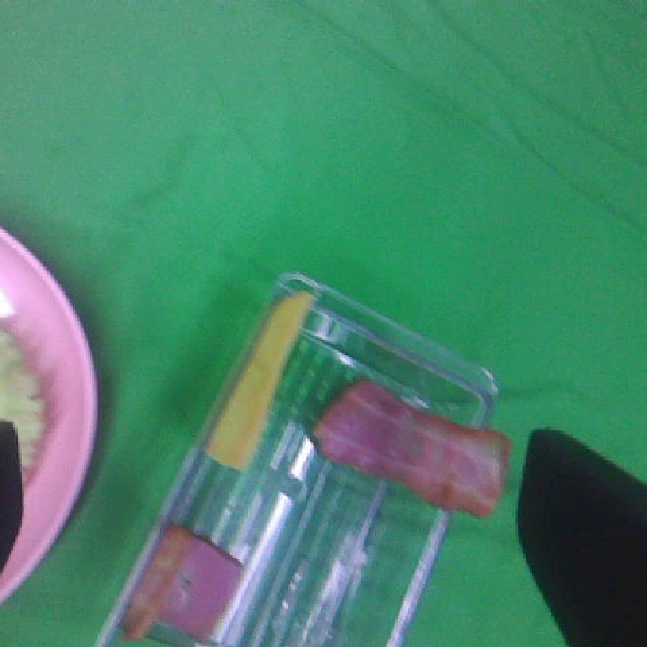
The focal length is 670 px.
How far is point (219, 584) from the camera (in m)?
0.341
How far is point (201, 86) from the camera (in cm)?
37.4
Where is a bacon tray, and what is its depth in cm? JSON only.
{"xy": [386, 351], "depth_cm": 36.7}
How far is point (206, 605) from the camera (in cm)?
33.9
